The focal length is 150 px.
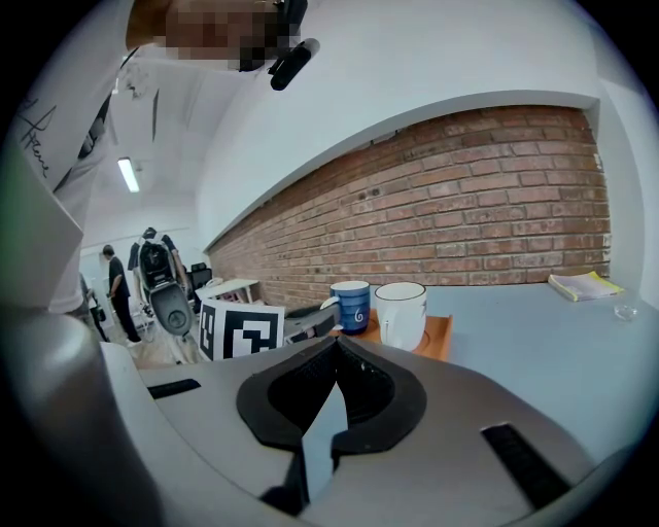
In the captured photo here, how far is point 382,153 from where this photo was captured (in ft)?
1.933

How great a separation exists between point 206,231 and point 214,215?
33.89 inches

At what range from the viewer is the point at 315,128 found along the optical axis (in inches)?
23.86

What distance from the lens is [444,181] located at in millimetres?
480

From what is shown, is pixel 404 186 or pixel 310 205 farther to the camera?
pixel 310 205

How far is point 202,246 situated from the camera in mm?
2929

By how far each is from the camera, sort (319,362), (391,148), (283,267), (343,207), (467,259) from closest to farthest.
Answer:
1. (319,362)
2. (467,259)
3. (391,148)
4. (343,207)
5. (283,267)

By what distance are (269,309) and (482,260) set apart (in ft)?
2.234

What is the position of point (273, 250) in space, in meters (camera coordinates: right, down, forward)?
(-0.528, -0.096, 1.249)

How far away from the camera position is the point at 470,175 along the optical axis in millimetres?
417

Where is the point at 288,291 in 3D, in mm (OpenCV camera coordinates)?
(-389, 243, 1231)

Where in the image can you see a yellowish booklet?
(582, 287)

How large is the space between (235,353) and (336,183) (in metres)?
0.820

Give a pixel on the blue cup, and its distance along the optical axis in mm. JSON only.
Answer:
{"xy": [352, 304], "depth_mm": 273}

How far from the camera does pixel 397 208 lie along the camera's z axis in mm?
613

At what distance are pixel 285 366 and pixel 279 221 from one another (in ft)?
3.886

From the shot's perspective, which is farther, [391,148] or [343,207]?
[343,207]

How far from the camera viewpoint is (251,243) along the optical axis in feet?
4.877

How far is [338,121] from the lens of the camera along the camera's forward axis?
534 millimetres
